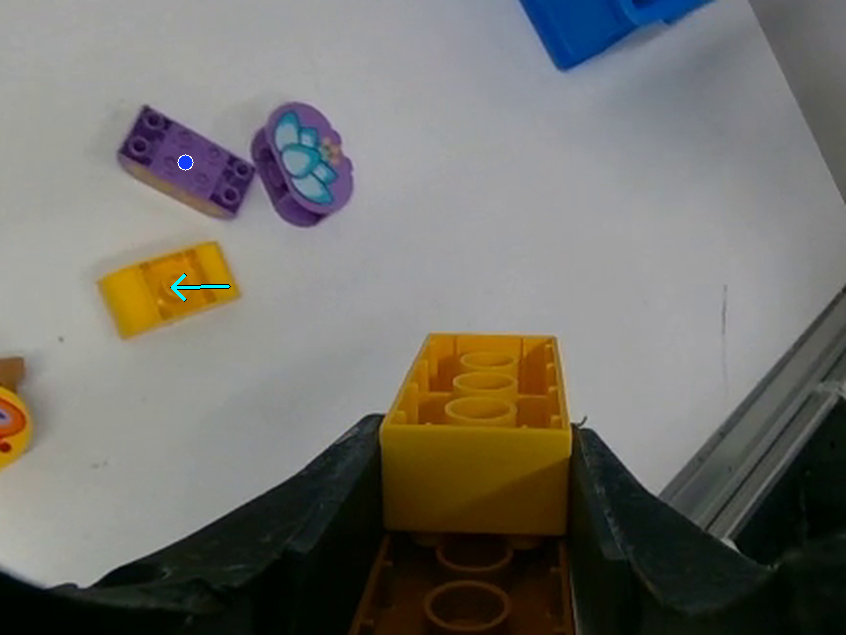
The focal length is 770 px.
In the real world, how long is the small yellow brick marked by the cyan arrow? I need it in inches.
About 2.4 inches
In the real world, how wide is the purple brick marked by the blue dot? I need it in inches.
About 1.4 inches
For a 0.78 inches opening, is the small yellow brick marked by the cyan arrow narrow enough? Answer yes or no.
No
